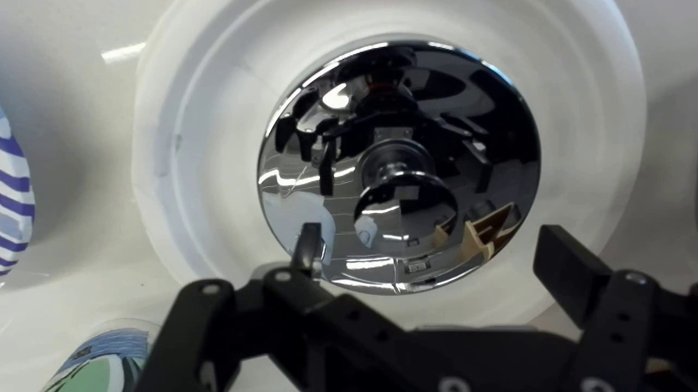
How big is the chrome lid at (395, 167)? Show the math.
Actual size: about 13.1 cm
Opposite edges: (258, 167), (539, 167)
Size in the image = 539 - 258 = 281 px
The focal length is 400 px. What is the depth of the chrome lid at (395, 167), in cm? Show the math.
Depth = focal length * actual size / size in the image = 400 * 13.1 / 281 = 18.6 cm
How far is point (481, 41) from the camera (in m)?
0.17
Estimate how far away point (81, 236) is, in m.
0.21
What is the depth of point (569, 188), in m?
0.20
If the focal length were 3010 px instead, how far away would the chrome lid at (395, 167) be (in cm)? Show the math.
Depth = focal length * actual size / size in the image = 3010 * 13.1 / 281 = 140.3 cm
